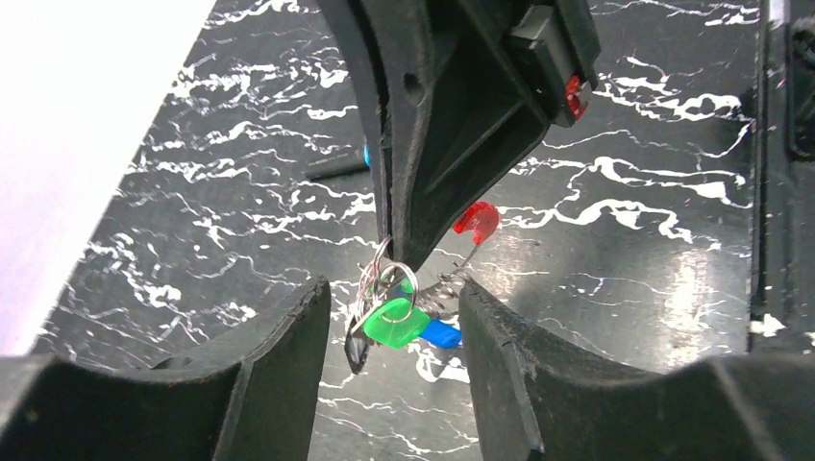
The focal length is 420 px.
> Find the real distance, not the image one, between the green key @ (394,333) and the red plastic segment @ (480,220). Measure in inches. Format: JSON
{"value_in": 3.3}
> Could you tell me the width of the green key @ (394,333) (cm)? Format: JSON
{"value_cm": 1.9}
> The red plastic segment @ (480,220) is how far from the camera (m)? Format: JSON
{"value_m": 0.222}
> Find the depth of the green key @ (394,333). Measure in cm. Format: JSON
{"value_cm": 16.9}
